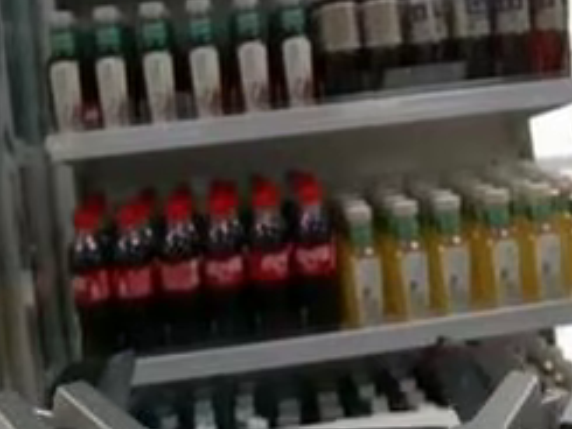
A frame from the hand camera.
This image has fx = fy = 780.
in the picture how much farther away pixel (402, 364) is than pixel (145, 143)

0.24 m, approximately.

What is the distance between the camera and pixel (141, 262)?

1.21 m or so.

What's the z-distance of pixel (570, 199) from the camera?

Around 1.26 m.

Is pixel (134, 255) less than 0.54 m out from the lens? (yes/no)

No.

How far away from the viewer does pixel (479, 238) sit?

Around 1.24 m.

